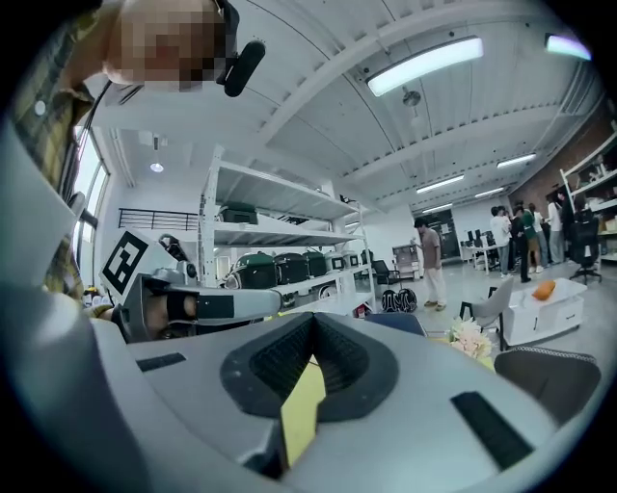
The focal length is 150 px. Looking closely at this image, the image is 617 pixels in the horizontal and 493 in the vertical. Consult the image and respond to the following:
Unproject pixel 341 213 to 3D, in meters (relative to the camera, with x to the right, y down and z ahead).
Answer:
(0.447, -0.454, 2.207)

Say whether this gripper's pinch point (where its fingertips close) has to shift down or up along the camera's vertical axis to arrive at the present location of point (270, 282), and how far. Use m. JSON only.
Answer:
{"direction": "down", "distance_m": 0.225}

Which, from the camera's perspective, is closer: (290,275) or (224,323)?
(224,323)

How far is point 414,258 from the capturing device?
15.770ft

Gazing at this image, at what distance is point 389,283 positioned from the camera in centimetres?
342.3

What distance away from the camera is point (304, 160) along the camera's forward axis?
226.9 centimetres

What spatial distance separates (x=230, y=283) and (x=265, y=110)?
6.235 feet

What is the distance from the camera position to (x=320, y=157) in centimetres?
238.4

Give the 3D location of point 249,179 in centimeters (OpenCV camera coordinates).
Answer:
(-49.6, -49.2, 103.5)

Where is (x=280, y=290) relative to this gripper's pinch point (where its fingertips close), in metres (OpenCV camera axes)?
(-0.216, 0.273, 0.849)

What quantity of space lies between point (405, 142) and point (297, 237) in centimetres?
253.9

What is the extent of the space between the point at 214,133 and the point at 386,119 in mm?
2256

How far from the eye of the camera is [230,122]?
137.1 cm

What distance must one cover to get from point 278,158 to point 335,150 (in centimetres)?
99.3

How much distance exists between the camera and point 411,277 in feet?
15.80

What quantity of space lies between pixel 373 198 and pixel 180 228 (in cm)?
781.2

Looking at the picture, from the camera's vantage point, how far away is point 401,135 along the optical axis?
185.5cm

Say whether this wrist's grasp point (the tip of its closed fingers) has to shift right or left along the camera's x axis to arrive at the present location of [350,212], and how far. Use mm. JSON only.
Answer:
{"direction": "right", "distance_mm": 584}

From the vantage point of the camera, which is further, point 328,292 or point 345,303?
point 328,292

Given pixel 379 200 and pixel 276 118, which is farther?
pixel 379 200

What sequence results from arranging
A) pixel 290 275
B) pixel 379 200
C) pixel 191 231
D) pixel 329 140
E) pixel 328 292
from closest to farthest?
pixel 290 275, pixel 329 140, pixel 328 292, pixel 379 200, pixel 191 231

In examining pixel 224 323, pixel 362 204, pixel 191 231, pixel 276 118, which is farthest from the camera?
pixel 191 231

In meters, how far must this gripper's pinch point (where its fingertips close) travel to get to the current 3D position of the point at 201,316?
0.09

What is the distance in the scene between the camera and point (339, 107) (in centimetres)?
141.1

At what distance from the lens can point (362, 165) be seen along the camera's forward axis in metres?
2.71

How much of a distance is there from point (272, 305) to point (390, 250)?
613.9 centimetres

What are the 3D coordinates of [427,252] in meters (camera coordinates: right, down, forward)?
(2.057, 0.184, 2.227)
